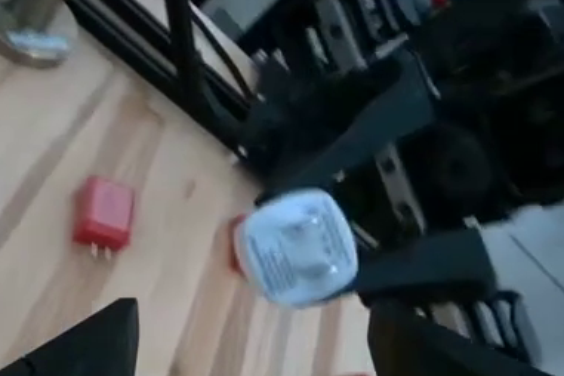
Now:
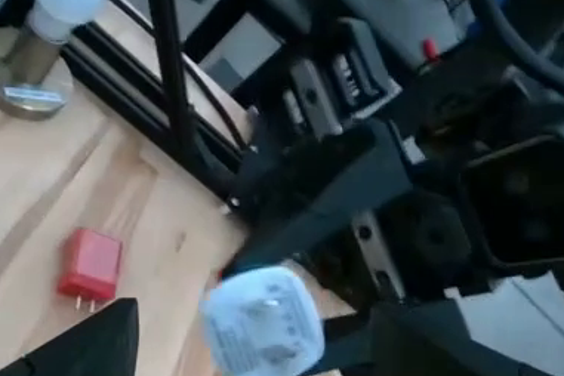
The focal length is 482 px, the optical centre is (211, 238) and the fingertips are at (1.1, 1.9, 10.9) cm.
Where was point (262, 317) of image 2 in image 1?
[301, 236]
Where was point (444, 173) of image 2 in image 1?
[468, 104]
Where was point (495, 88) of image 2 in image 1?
[517, 20]
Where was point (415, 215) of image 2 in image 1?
[437, 147]
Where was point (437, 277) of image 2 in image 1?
[457, 207]
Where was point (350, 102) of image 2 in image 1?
[374, 36]
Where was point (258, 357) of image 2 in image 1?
[296, 276]
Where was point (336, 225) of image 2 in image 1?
[362, 158]
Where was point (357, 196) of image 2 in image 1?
[383, 127]
